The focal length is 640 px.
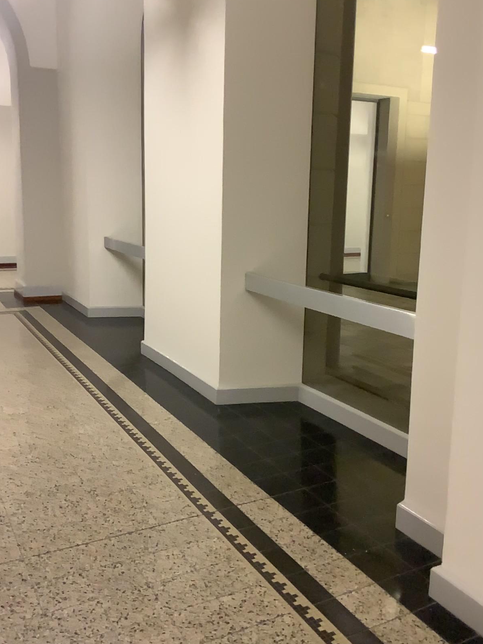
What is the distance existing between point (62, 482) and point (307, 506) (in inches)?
49.9

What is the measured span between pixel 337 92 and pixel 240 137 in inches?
33.2

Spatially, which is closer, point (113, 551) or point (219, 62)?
point (113, 551)

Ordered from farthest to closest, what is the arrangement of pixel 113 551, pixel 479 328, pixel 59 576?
pixel 113 551 > pixel 59 576 > pixel 479 328

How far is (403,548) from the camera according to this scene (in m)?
2.80

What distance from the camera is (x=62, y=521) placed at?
2.99 metres

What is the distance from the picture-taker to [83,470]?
353 centimetres

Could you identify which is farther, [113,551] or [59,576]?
[113,551]

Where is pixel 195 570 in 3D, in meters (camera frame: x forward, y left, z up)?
(2.64, 0.19, -1.00)

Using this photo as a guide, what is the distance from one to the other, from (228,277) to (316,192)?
0.88 m

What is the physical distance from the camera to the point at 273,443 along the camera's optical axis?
396cm

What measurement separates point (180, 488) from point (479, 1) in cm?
257

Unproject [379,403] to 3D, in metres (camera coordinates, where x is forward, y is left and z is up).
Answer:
(4.40, -0.94, -0.56)

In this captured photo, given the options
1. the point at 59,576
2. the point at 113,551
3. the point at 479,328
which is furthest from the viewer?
the point at 113,551

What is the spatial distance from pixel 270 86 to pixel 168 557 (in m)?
3.06

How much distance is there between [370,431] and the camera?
3.98 m

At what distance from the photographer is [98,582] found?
2.55m

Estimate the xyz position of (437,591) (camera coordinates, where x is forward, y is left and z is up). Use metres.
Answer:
(2.44, -0.73, -1.00)

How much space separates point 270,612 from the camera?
2.39m

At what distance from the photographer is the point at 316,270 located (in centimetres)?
473

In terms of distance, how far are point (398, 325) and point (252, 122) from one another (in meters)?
1.94

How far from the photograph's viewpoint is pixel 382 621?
2.35 meters
